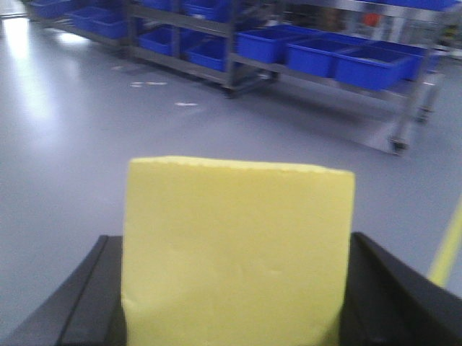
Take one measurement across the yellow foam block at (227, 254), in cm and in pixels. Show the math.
Physical size: about 5.8 cm
Endpoints: (123, 248), (347, 263)
Size in the image = sqrt((347 - 123)^2 + (263 - 248)^2) = 225 px
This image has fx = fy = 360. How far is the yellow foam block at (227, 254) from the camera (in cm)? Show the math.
Depth = focal length * physical size / size in the image = 360 * 5.8 / 225 = 9.3 cm
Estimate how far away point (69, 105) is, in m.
2.730
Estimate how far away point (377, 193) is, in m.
1.894
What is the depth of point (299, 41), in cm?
267.6
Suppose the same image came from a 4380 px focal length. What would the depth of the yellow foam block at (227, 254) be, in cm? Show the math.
Depth = focal length * physical size / size in the image = 4380 * 5.8 / 225 = 112.9 cm
